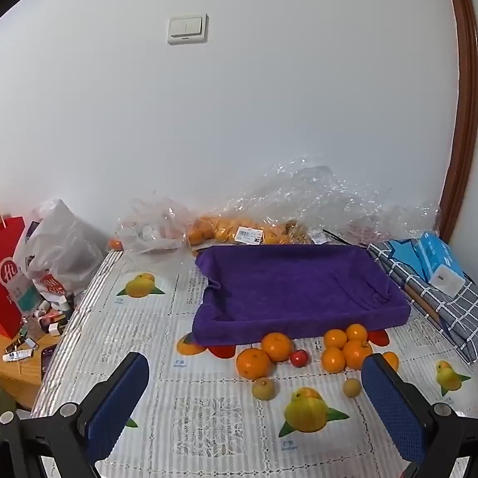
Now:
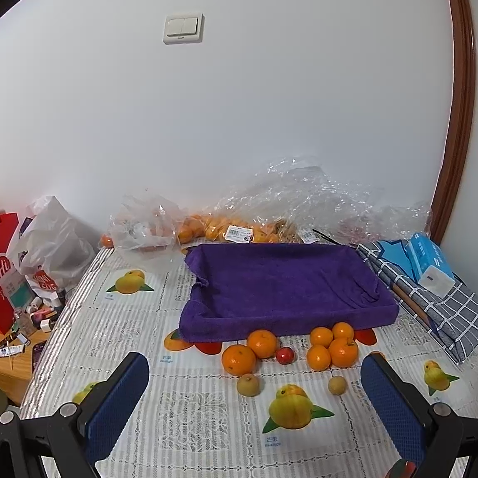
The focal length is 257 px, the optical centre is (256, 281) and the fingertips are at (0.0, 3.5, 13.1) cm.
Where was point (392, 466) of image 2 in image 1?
[406, 468]
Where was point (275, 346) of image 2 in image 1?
[289, 349]
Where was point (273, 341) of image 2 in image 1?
[287, 344]
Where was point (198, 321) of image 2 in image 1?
[211, 325]
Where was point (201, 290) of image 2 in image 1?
[213, 293]
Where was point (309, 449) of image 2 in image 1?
[324, 452]
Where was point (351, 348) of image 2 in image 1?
[365, 349]
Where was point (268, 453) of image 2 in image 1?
[284, 457]
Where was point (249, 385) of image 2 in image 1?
[264, 388]
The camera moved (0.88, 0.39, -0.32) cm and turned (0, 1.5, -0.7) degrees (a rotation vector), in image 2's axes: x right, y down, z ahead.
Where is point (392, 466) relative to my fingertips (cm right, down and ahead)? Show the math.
Same point in image 1: (406, 468)
Lens distortion: too large to triangulate
Depth ≈ 20.8 cm
Right of the camera ≈ 15.8 cm
Down from the camera ≈ 21.5 cm
Offset = (right, down, depth) - fingertips = (15.8, 21.5, 20.8) - (0.0, 3.5, 13.1) = (15.8, 18.0, 7.7) cm
Between the fingers? no
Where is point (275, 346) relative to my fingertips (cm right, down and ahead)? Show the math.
Same point in image 1: (289, 349)
Lens distortion: small
Corrected for the turn = (289, 349) rotated by (0, -1.5, 0.7) degrees = (281, 349)
Shift in x = 281 - 275 = 6 px, too small to triangulate
Depth ≈ 32.9 cm
Right of the camera ≈ 2.6 cm
Down from the camera ≈ 8.5 cm
Offset = (right, down, depth) - fingertips = (2.6, 8.5, 32.9) - (0.0, 3.5, 13.1) = (2.6, 5.0, 19.8) cm
Between the fingers? no
